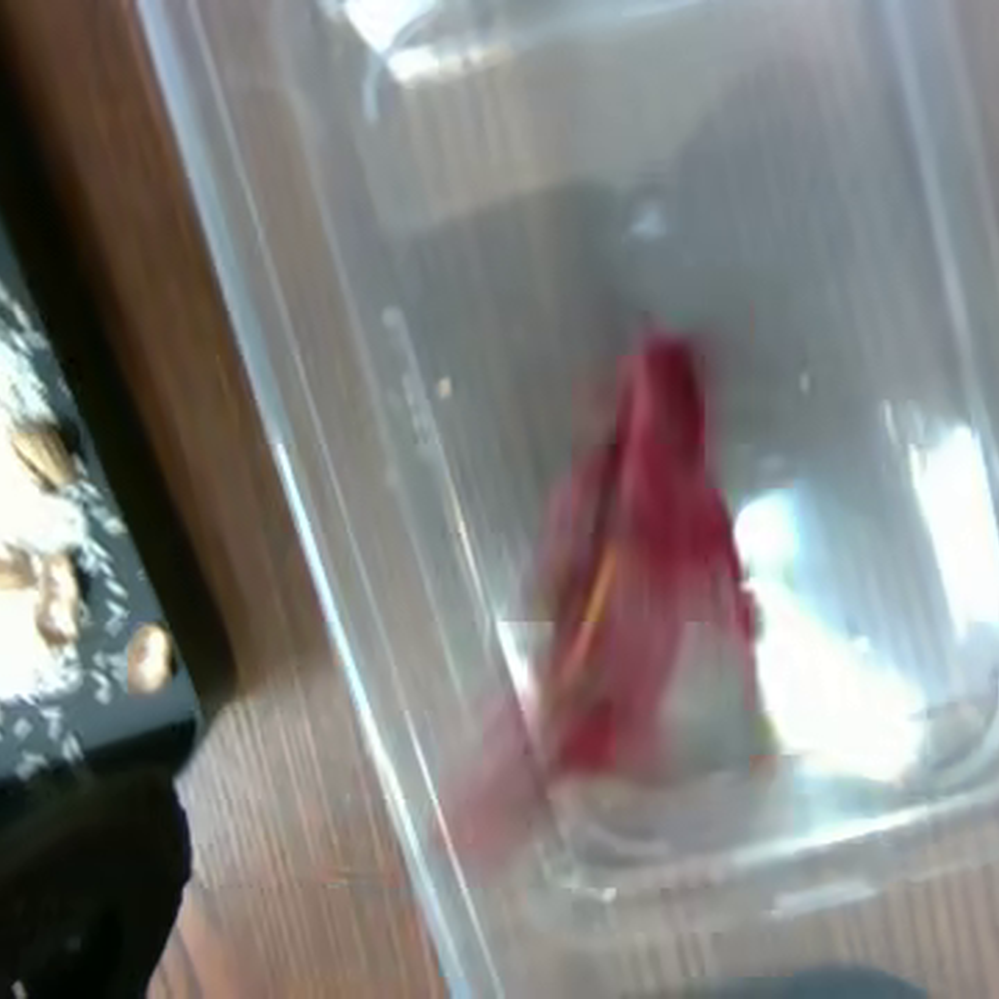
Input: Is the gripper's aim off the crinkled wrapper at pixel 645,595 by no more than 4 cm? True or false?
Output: False.
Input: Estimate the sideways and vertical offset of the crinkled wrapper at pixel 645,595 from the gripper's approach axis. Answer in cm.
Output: Right 0.8 cm; down 8.4 cm.
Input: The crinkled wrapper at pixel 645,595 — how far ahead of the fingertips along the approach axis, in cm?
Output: 17.9 cm.
